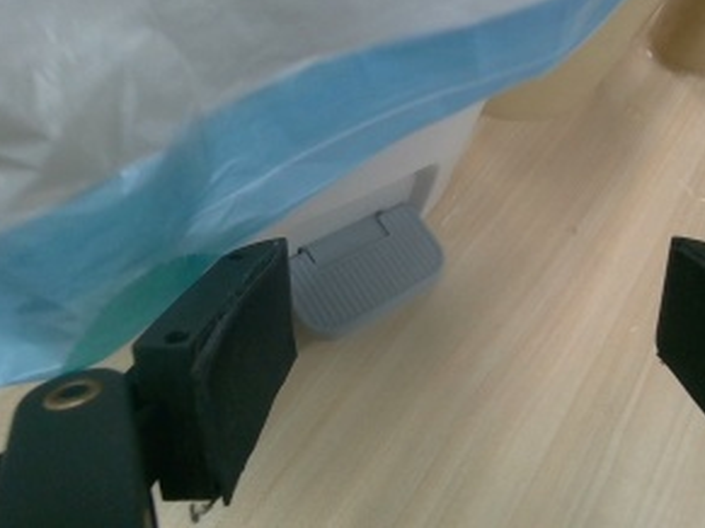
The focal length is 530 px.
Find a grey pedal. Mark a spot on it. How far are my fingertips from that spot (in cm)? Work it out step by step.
Where the fingertips would meet: at (469, 272), depth ≈ 11.4 cm
Grey pedal: at (369, 267), depth ≈ 21.9 cm
Ahead = object depth − fingertip depth = 21.9 − 11.4 = 10.5 cm
Right of the fingertips ≈ -3.2 cm
Down from the fingertips ≈ 0.5 cm
Distance = √(ahead² + right² + down²) = √(10.5² + (-3.2)² + 0.5²) = 11.0 cm
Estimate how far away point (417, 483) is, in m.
0.213
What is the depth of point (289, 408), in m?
0.218
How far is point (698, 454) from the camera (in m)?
0.239
